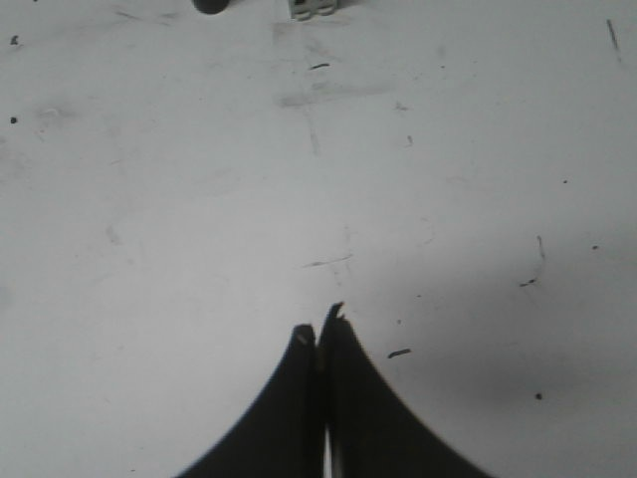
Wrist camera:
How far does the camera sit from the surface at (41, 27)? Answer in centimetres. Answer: approx. 38.3 centimetres
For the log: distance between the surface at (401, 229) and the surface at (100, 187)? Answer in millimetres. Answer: approx. 221 millimetres
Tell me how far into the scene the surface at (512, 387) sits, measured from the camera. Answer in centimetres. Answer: approx. 32.3 centimetres
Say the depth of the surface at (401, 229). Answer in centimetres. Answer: approx. 34.4 centimetres
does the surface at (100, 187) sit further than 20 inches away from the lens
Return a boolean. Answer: false
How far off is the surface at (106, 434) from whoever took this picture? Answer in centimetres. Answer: approx. 33.5 centimetres
